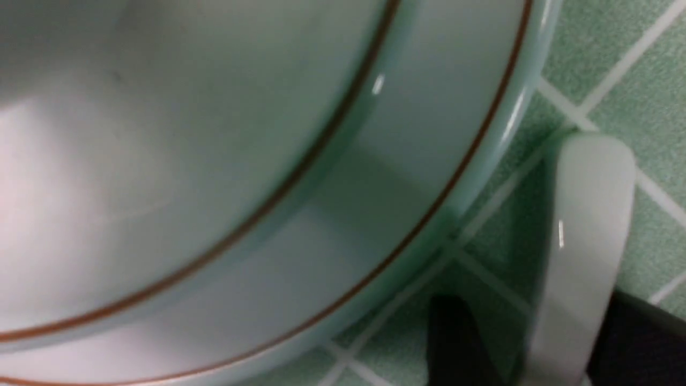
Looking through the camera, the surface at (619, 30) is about 10.0 cm away.
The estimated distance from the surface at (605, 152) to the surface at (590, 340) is 4.0 cm.
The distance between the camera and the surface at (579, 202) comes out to 9.7 cm.
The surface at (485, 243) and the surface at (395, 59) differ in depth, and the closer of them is the surface at (395, 59).
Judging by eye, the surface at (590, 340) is 10.3 cm from the camera.
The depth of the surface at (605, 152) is 9.8 cm.
